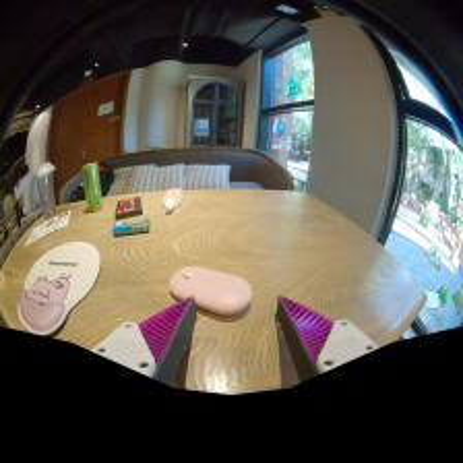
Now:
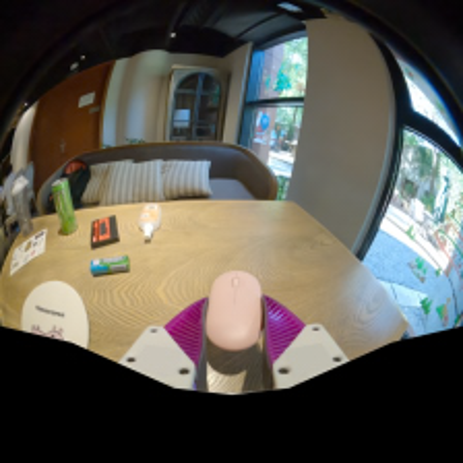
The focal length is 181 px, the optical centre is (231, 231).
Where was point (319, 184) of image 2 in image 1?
[334, 181]
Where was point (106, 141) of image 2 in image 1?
[128, 149]
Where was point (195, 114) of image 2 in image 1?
[214, 123]
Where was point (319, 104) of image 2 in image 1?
[327, 104]
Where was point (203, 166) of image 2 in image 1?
[223, 170]
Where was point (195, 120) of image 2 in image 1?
[214, 129]
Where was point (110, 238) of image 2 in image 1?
[134, 210]
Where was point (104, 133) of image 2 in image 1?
[125, 141]
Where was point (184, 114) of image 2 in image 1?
[204, 124]
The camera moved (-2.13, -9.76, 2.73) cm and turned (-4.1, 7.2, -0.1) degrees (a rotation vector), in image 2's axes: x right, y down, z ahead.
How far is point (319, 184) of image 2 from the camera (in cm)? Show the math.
Same point in image 1: (334, 181)
Lens distortion: too large to triangulate
Depth by eye ≈ 102.1 cm
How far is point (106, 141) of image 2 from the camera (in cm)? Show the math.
Same point in image 1: (128, 149)
Lens distortion: too large to triangulate
Depth by eye ≈ 198.9 cm
